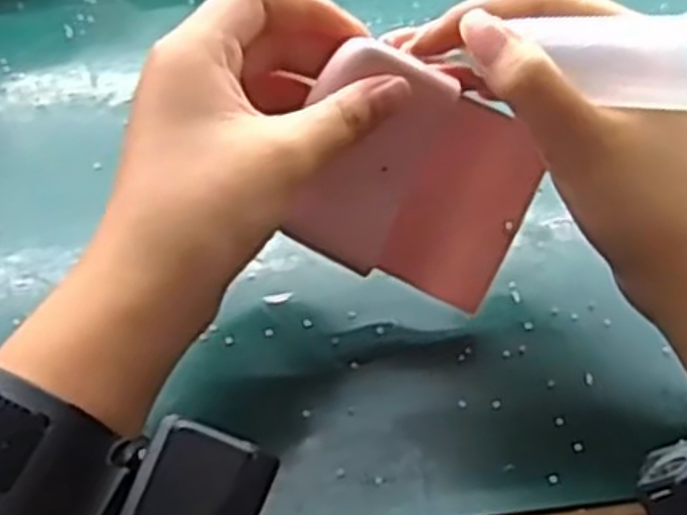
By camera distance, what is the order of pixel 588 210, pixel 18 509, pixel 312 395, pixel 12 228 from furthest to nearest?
1. pixel 12 228
2. pixel 312 395
3. pixel 588 210
4. pixel 18 509

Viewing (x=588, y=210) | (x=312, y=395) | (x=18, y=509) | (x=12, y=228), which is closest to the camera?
(x=18, y=509)

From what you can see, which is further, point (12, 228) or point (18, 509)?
point (12, 228)

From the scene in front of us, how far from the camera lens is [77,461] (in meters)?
0.269

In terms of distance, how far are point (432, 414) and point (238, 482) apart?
0.094 m

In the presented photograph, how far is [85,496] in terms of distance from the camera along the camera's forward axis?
0.270 meters

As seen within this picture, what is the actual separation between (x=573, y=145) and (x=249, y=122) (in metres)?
0.096

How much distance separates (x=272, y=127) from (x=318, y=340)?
0.298ft

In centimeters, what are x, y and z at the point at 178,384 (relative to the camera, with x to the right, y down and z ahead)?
(-5.7, 4.5, 35.2)

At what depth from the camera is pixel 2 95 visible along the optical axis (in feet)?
1.490

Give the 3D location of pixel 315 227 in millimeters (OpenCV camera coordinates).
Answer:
(-9, -10, 342)

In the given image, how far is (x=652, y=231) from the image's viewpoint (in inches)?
11.78

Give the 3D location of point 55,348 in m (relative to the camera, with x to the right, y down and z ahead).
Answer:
(-0.078, 0.025, 0.276)

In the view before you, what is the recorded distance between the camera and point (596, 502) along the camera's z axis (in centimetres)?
31.5

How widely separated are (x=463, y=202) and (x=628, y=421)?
97 mm

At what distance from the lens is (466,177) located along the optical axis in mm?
363

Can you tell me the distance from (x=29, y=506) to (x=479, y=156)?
0.631 ft

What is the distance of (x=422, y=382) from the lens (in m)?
0.352

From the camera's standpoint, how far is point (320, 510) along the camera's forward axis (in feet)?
1.030

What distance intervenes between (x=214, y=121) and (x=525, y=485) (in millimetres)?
151

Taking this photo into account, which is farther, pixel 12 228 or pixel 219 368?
pixel 12 228

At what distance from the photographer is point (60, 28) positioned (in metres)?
0.491
